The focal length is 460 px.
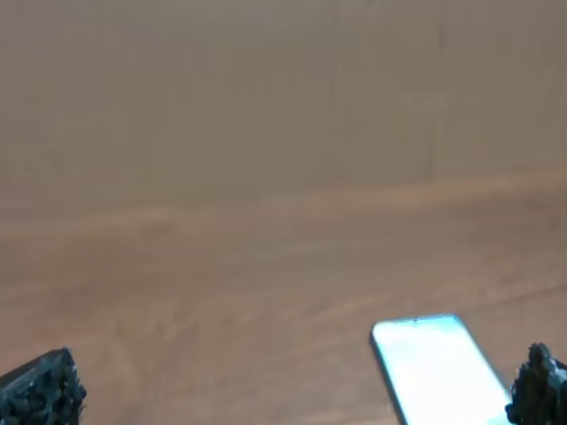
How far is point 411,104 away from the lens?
2.037ft

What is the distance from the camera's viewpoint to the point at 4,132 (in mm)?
564

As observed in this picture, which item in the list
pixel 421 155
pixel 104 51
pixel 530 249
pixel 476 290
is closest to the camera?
pixel 476 290

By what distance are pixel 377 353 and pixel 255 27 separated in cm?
40.2

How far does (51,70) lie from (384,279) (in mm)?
443

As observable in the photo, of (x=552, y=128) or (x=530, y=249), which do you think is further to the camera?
(x=552, y=128)

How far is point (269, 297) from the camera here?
43.0cm

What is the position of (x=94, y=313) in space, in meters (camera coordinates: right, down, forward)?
(-0.169, 0.091, 0.423)

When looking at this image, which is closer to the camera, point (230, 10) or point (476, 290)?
point (476, 290)

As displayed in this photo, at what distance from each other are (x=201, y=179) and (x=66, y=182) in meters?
0.168

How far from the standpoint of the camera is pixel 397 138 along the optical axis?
0.637 m

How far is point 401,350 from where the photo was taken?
34.6 centimetres

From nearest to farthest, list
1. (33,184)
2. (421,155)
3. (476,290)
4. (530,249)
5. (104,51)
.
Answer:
(476,290) < (530,249) < (104,51) < (33,184) < (421,155)

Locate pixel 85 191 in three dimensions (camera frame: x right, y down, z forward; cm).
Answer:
(-25.3, -2.7, 60.6)

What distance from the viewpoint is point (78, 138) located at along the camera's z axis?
1.899 ft

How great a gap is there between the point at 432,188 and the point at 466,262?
19.1 cm

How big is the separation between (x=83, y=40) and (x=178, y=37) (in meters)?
0.106

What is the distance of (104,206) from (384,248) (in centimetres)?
36.7

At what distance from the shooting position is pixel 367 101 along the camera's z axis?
0.611 m

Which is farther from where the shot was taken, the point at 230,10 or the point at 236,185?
the point at 236,185

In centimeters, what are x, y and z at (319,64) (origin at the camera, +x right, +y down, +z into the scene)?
(4.6, -18.7, 58.4)

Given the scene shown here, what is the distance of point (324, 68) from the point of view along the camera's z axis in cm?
58.6

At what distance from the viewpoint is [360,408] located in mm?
311
